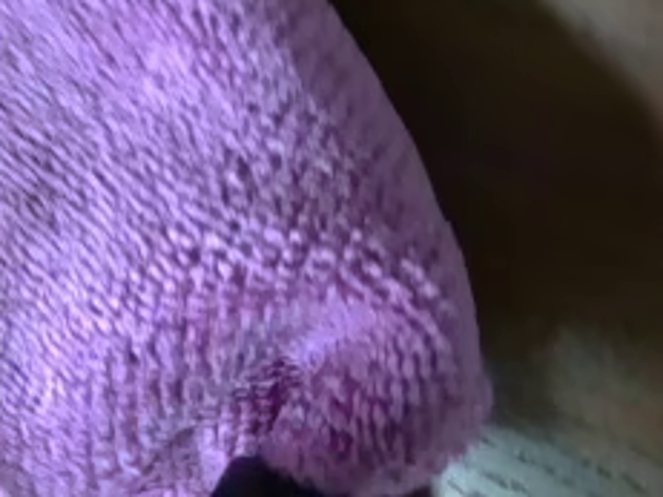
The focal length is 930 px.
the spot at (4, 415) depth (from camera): 11.7 centimetres
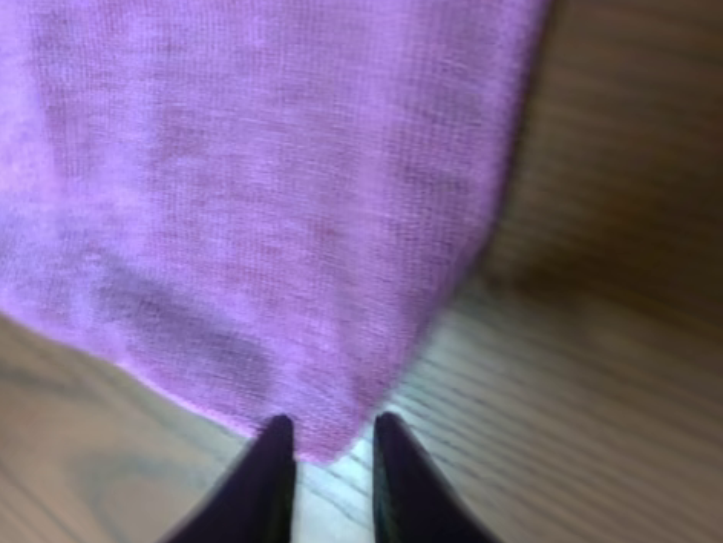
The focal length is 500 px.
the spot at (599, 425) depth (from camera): 12.2 centimetres
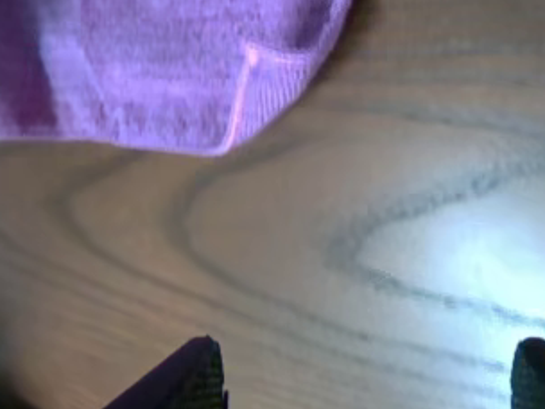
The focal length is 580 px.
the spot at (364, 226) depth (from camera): 21.5 centimetres
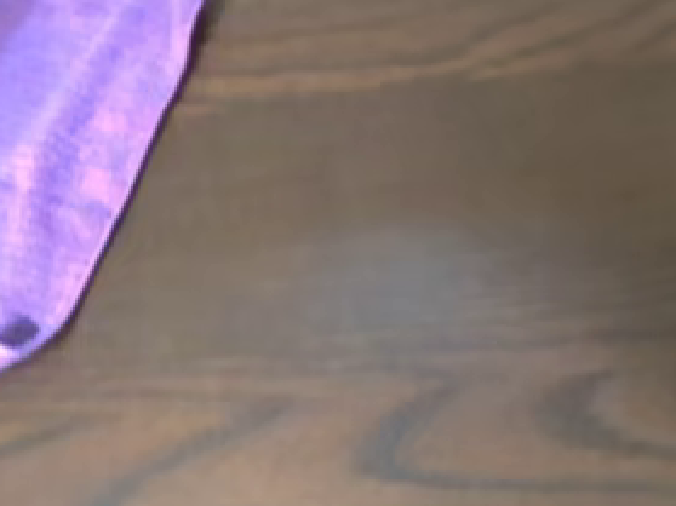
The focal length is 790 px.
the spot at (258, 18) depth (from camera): 49.1 centimetres
